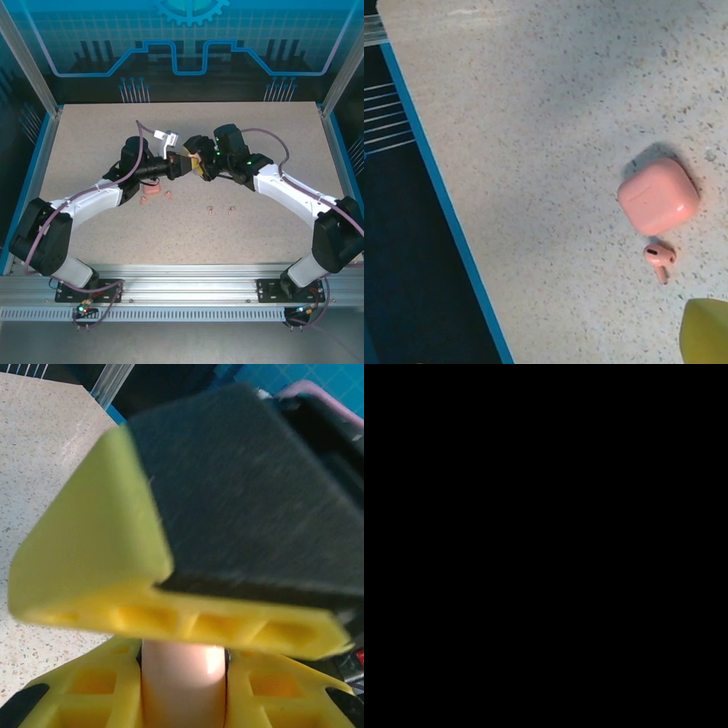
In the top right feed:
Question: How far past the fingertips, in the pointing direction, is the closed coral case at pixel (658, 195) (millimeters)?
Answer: ~179 millimeters.

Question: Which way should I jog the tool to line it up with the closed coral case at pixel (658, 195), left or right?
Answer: Right.

